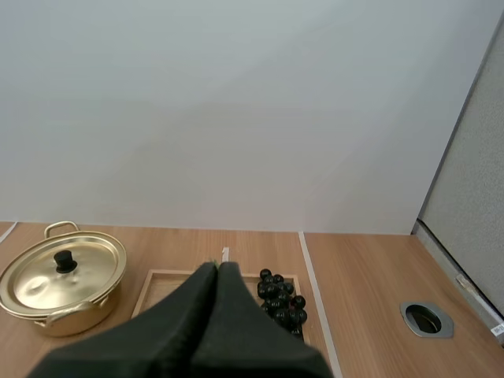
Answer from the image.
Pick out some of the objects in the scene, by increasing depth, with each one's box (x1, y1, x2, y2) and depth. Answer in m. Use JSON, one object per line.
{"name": "gold metal pot", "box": [0, 221, 127, 336], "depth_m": 0.429}
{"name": "wooden tray", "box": [132, 269, 309, 344], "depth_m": 0.526}

